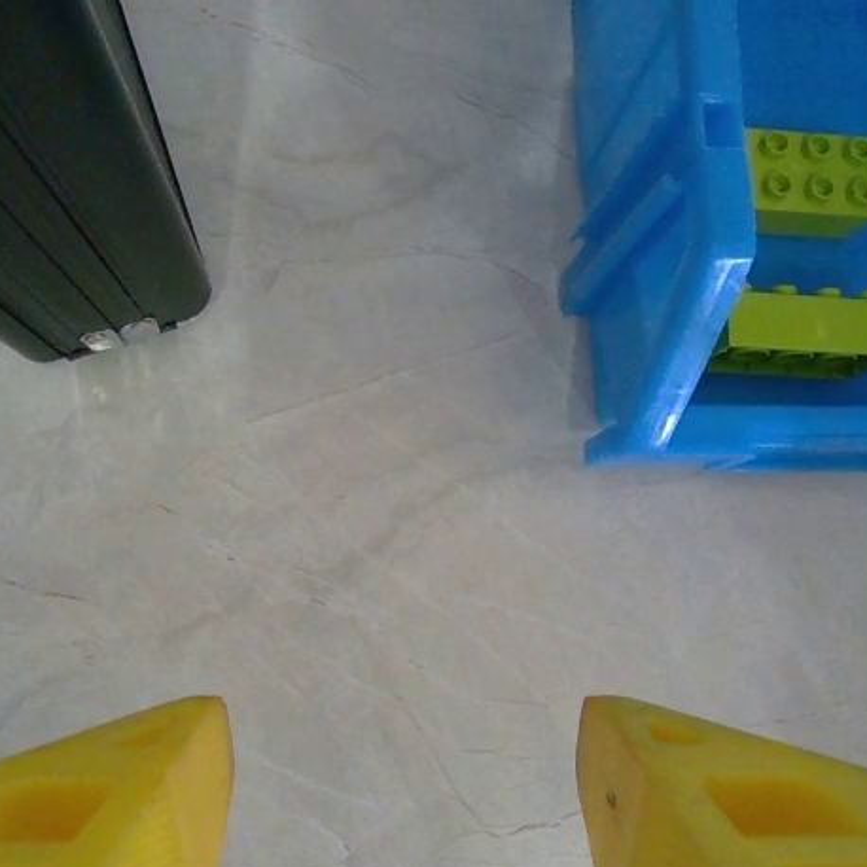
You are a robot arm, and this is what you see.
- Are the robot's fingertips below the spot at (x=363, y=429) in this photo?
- Yes.
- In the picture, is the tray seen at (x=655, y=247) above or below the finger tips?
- Above.
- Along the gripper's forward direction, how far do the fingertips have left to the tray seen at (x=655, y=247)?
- Around 0.128 meters.
